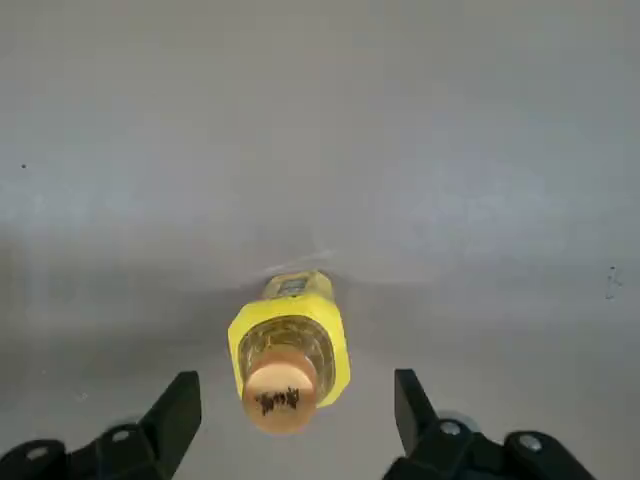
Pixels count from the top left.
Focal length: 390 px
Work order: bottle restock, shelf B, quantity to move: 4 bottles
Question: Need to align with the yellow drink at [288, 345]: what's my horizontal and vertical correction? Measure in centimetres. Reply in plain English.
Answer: Shift 0.5 centimetres left and 1.2 centimetres up.

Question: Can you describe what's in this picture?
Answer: A bottle with a yellow band and an orange-tan cap stands on a plain grayish-white surface, with two black gripper fingers at the bottom edge.

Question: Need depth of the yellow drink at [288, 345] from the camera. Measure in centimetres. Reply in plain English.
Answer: Maybe 15.9 centimetres.

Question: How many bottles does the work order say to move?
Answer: The work order says to move 4 bottles.

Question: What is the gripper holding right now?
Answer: Nothing; its fingers are open.

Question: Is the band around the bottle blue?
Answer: No, it's yellow.

